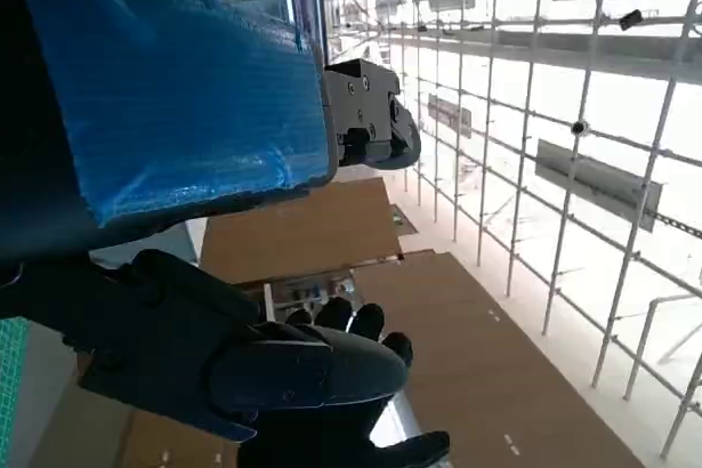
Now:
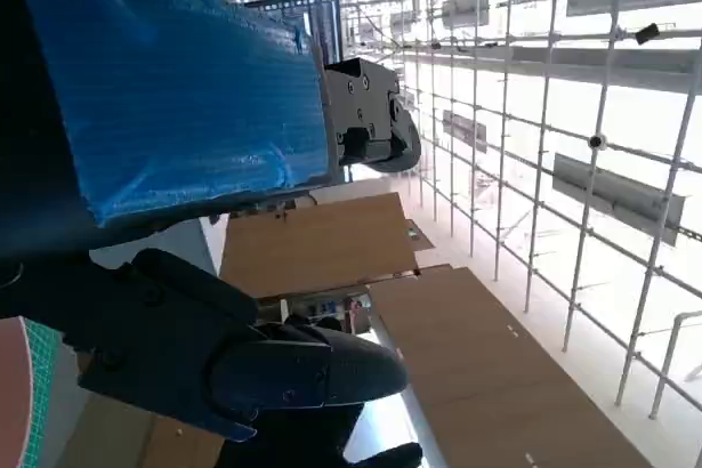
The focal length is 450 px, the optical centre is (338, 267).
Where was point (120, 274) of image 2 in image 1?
on the gripper
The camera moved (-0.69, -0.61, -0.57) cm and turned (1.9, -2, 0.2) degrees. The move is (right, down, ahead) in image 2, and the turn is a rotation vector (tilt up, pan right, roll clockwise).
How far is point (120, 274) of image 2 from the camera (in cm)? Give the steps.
Same point in image 1: it moves with the camera, so can't triangulate
Estimated depth ~ 7.8 cm
